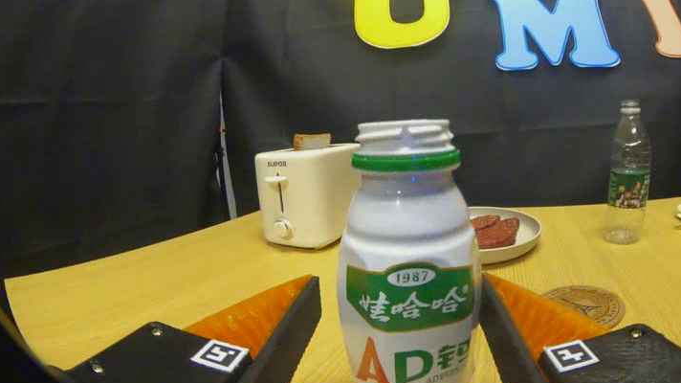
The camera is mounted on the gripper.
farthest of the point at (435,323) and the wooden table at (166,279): The wooden table at (166,279)
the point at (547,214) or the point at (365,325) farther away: The point at (547,214)
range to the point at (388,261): 10.7 centimeters
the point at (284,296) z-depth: 13.3 centimeters
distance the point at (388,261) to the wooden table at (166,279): 34.1 centimeters
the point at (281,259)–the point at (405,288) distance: 34.0 centimeters
